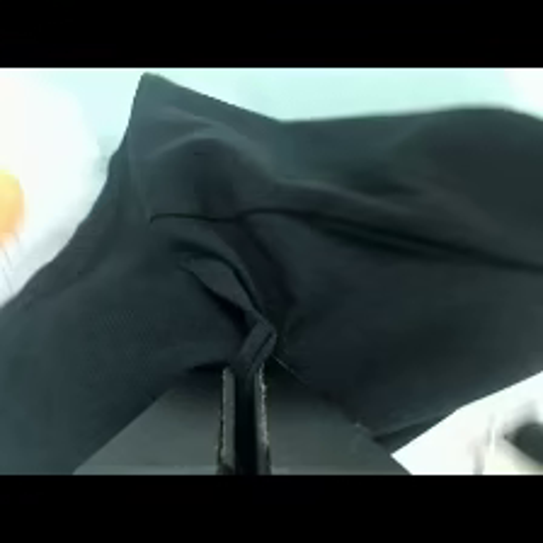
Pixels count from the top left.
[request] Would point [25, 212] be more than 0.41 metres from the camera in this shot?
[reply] nope
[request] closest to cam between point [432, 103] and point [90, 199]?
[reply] point [90, 199]
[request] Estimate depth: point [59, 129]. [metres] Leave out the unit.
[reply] 0.257
